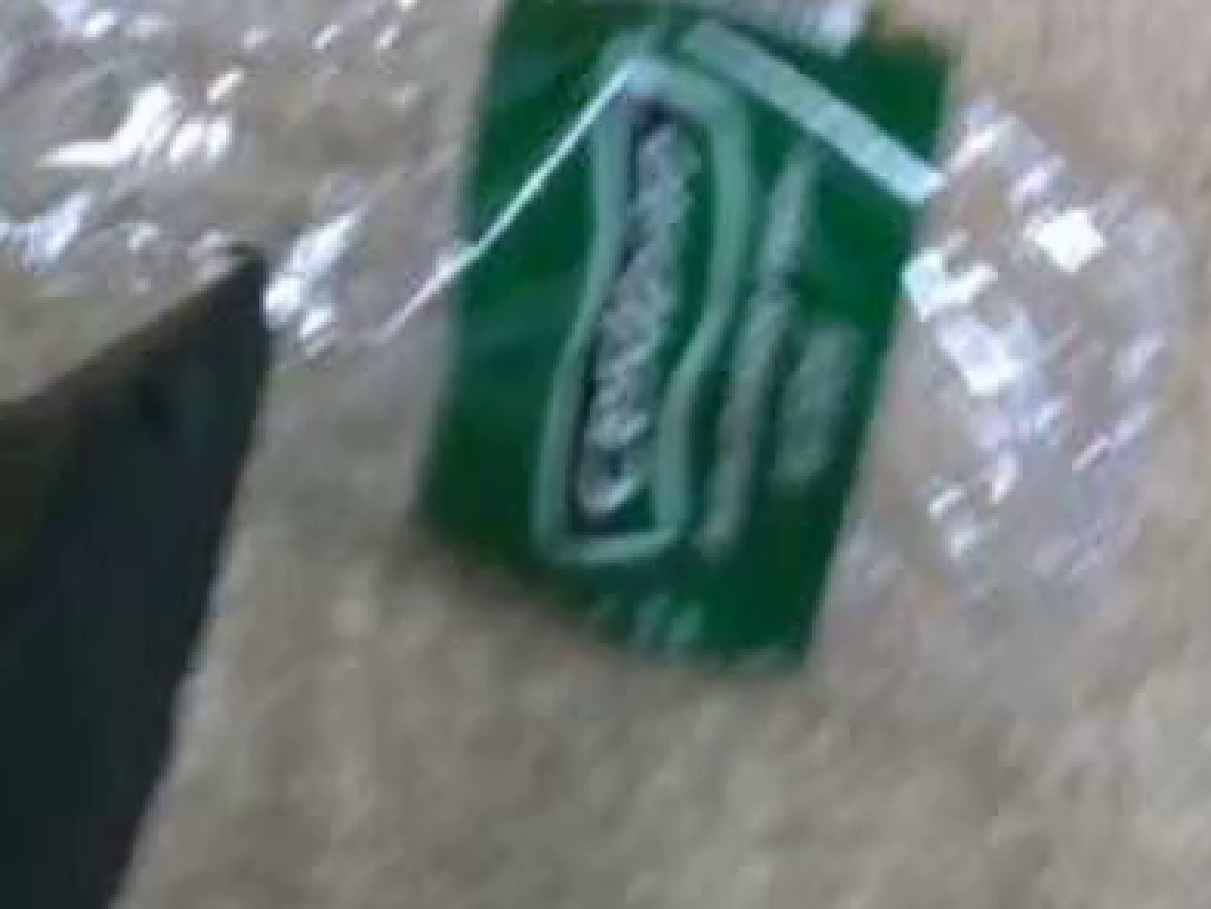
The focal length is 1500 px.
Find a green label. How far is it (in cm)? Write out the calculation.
Pixel: (705, 140)
Edges: (469, 212), (890, 325)
Span in the image = √((890 − 469)² + (325 − 212)²) = 436 px
Physical span ≈ 4.6 cm
Depth = focal length × physical span ÷ span in the image = 1500 × 4.6 ÷ 436 = 15.8 cm
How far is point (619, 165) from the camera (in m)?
0.162
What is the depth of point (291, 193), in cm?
16.2
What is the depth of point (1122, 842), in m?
0.211
